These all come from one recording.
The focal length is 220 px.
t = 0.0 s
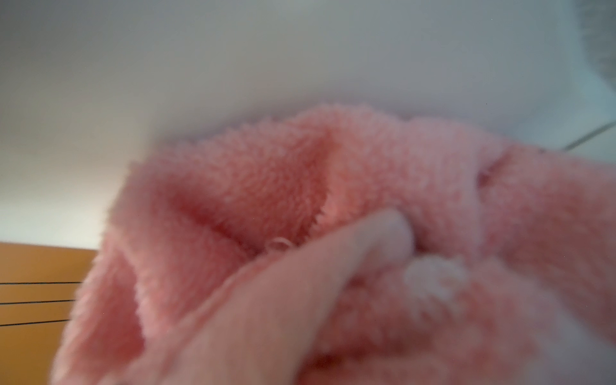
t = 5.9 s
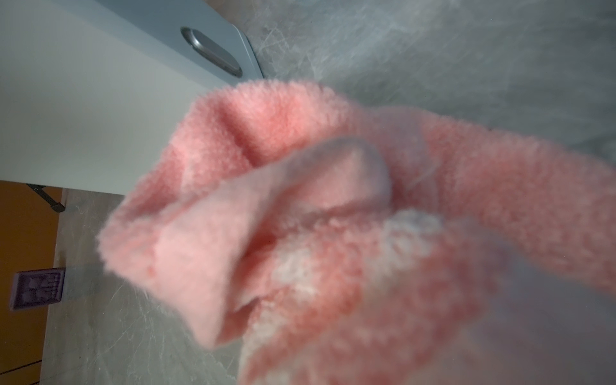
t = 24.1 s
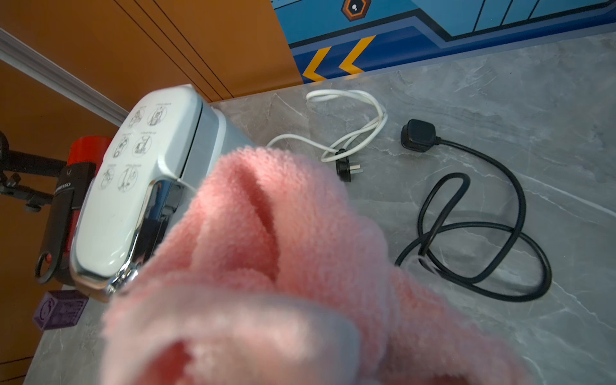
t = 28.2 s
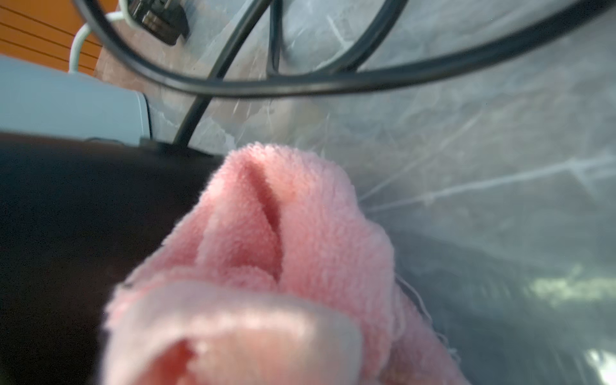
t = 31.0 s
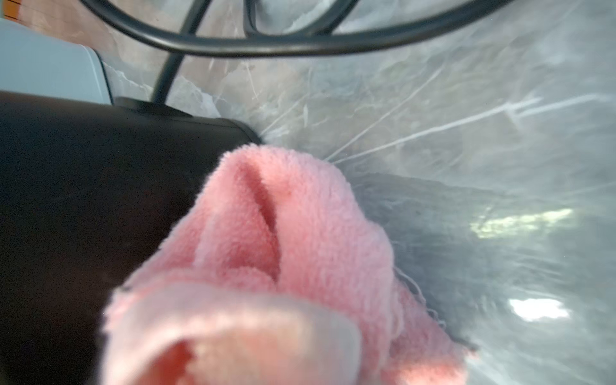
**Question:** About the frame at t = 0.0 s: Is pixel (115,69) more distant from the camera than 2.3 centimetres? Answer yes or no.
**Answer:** Yes.

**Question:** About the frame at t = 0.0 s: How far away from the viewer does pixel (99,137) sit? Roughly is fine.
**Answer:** 6 centimetres.

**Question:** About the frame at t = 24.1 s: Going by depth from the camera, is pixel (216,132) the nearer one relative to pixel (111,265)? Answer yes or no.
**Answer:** No.

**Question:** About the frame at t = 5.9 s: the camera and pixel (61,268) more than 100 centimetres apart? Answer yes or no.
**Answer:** No.

